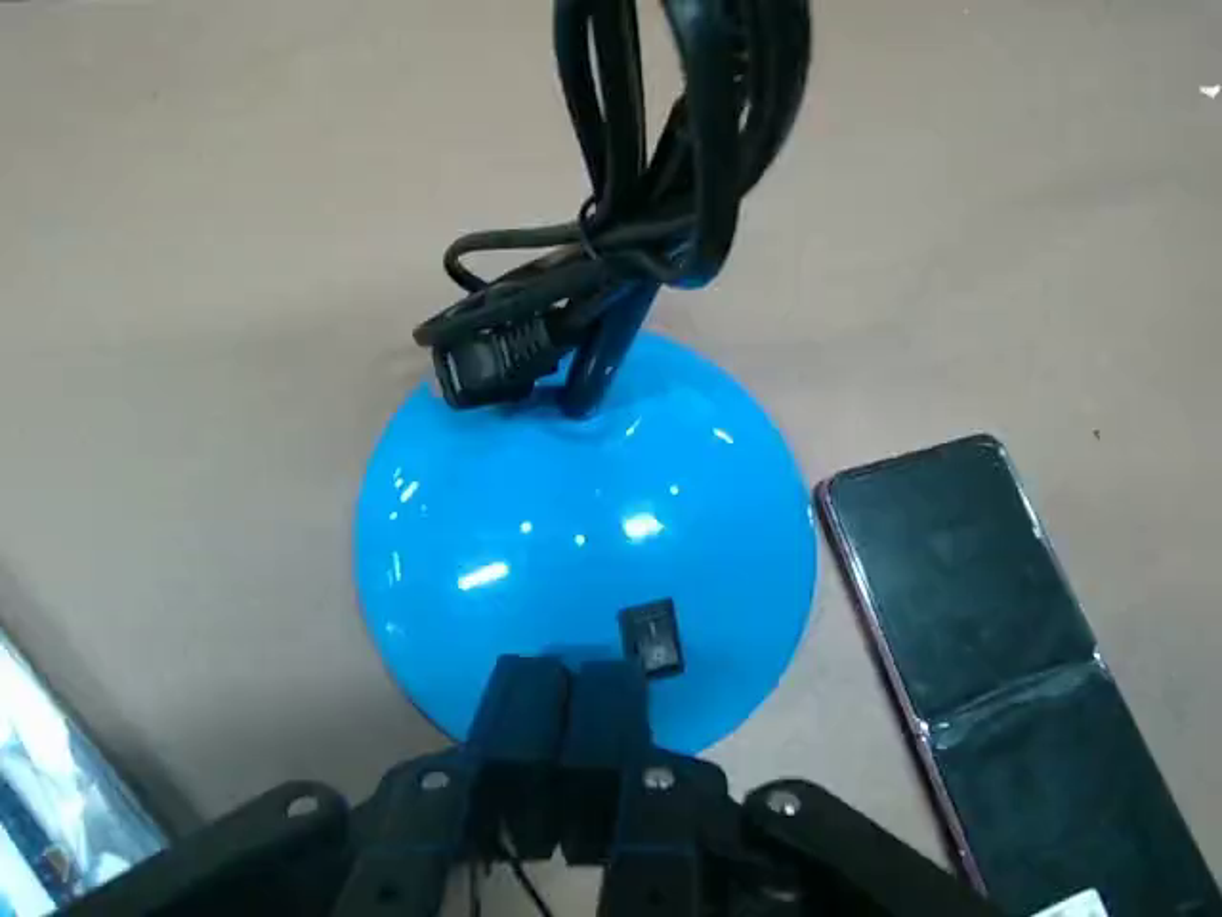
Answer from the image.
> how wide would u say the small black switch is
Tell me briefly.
1.5cm, roughly.
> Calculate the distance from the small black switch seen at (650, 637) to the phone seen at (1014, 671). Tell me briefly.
Close to 12.9cm.
